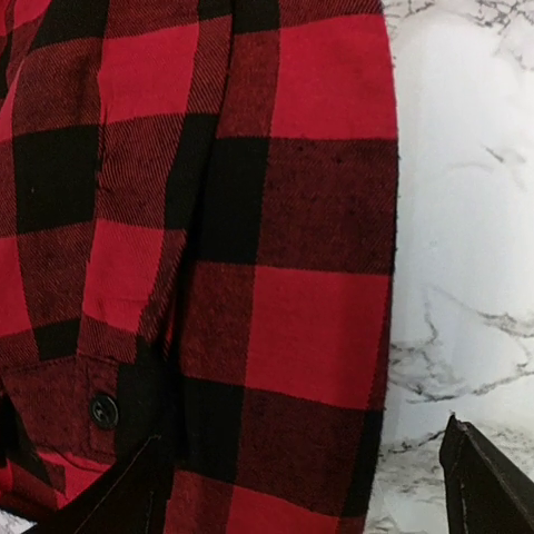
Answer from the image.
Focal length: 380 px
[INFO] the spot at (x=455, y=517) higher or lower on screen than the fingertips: lower
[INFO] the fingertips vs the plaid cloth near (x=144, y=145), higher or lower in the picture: lower
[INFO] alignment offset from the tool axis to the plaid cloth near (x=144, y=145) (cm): left: 5, up: 7
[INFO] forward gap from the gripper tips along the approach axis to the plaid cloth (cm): 5
